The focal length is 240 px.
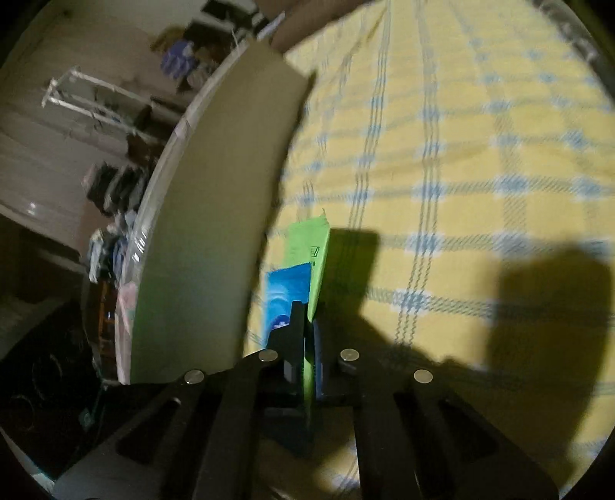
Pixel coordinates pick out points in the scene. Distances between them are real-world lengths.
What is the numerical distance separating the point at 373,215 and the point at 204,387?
0.116 metres

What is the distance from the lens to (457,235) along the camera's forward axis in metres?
0.091

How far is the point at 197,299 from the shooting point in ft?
0.532

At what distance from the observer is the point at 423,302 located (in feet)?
0.311

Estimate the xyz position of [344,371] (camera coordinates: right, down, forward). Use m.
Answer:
(0.014, 0.043, 0.075)

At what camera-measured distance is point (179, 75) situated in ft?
4.683

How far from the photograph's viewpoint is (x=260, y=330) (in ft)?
0.550

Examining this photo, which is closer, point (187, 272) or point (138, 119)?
point (187, 272)

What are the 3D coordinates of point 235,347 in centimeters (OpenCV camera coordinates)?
(-5.8, 8.3, 18.4)

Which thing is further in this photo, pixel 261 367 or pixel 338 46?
pixel 338 46

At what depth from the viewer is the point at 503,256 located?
0.073 metres

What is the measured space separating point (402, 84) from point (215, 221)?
0.178 m

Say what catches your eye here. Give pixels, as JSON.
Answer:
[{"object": "blue packet", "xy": [286, 300]}]

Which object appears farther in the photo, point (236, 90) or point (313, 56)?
point (313, 56)

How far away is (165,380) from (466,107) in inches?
10.82

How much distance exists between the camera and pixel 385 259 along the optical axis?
116mm

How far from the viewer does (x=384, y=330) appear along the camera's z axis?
10.4cm

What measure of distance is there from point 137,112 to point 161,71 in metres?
0.757
